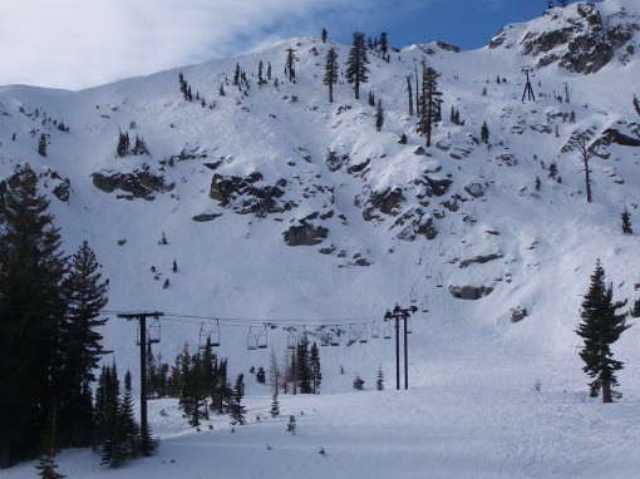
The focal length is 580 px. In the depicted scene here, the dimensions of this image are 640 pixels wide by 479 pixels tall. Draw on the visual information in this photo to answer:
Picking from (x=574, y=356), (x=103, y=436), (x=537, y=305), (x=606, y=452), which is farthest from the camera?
(x=537, y=305)

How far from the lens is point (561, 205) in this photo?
7512cm

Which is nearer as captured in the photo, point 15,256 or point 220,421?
point 15,256

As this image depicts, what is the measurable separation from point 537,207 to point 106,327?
55.1 meters

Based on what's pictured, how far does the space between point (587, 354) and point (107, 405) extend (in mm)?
23857

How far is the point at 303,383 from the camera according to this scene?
5133 centimetres

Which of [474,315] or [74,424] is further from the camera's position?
[474,315]

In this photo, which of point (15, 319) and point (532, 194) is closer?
point (15, 319)

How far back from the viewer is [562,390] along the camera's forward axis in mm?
36645

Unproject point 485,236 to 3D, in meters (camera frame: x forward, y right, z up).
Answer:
(73.07, 20.79, 0.39)

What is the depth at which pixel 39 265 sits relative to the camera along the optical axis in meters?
32.6

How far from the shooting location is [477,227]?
7489cm

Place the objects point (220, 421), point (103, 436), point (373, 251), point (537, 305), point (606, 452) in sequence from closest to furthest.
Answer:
1. point (606, 452)
2. point (103, 436)
3. point (220, 421)
4. point (537, 305)
5. point (373, 251)

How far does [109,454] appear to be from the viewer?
25.7 metres

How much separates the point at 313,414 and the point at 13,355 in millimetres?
15637

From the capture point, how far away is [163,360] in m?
62.3

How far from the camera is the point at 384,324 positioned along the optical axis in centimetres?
6757

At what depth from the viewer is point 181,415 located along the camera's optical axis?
40.8 metres

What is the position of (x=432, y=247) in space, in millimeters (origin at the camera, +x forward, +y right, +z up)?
(75316, 14550, -1055)

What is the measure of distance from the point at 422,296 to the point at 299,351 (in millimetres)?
21614

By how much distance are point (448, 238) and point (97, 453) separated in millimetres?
55877

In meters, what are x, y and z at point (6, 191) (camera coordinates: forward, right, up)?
(76.44, -40.29, 6.23)

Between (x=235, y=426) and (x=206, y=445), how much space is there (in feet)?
14.0
